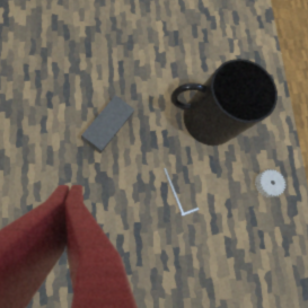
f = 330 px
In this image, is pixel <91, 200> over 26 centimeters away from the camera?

yes

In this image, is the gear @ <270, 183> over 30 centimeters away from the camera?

yes

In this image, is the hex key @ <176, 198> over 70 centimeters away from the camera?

no

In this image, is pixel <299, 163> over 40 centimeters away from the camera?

yes

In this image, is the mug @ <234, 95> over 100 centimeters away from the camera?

no

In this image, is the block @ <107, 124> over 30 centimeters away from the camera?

yes

